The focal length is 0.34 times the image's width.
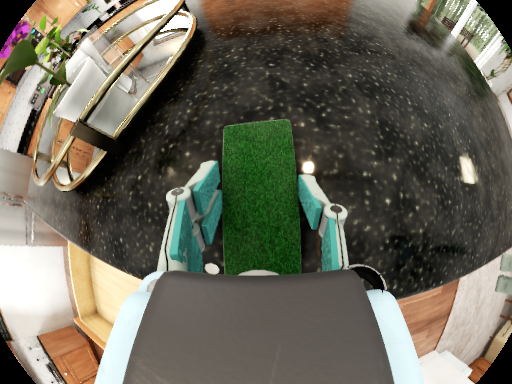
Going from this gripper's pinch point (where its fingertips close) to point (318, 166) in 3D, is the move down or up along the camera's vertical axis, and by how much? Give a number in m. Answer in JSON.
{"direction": "up", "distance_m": 0.027}

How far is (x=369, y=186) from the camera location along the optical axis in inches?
6.01

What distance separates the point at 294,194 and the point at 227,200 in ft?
0.186

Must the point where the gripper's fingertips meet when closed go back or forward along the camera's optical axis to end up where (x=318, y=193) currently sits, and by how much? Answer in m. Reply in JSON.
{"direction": "back", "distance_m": 0.020}

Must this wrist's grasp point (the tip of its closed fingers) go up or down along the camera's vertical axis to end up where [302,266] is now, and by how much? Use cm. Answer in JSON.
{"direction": "down", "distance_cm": 6.8}

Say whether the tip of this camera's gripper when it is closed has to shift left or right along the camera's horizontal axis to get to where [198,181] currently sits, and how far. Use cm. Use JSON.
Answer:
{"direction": "left", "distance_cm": 3.8}

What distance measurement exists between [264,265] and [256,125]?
125mm

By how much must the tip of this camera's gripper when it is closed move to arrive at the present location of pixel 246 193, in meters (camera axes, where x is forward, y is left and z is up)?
(0.015, 0.011, 0.001)

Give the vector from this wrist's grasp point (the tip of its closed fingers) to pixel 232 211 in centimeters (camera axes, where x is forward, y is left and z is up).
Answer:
(1.4, 2.2, -1.5)

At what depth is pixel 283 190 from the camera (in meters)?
0.144

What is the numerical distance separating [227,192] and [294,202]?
2.25 inches

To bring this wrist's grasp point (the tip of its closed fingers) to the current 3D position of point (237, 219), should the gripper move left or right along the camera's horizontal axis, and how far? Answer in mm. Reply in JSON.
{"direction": "left", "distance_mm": 18}

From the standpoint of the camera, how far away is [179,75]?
0.216m

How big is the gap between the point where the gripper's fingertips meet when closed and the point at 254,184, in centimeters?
1.8

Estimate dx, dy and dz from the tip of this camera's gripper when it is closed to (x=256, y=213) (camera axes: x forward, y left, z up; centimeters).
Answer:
(1.1, 0.2, -1.6)

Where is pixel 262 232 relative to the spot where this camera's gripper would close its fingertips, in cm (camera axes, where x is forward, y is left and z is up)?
(0.8, -0.3, -3.1)

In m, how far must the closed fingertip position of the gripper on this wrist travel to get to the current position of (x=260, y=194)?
0.013

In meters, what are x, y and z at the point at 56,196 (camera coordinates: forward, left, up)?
(0.243, 0.520, -0.012)

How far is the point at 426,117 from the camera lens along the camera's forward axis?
0.150 meters

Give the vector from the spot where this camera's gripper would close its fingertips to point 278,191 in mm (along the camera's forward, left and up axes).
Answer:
(11, -16, 2)
